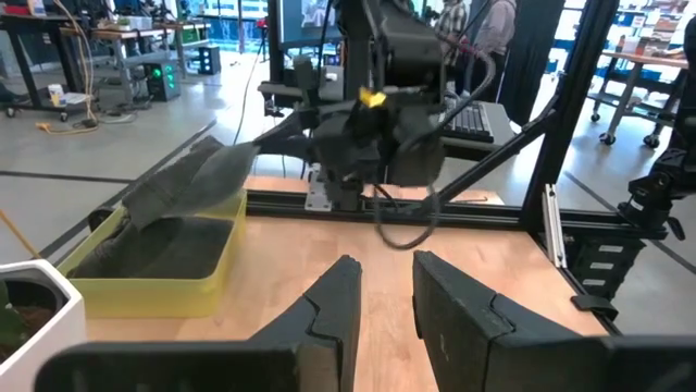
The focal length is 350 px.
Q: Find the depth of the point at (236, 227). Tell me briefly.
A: 0.53 m, roughly.
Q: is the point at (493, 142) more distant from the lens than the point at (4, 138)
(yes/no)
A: No
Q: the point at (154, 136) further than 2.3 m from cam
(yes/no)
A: Yes
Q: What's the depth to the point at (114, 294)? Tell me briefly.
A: The point at (114, 294) sits about 0.42 m away.
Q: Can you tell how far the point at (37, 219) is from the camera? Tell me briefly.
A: The camera is 2.11 m from the point at (37, 219).
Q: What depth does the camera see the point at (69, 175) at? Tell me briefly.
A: Looks like 2.63 m.
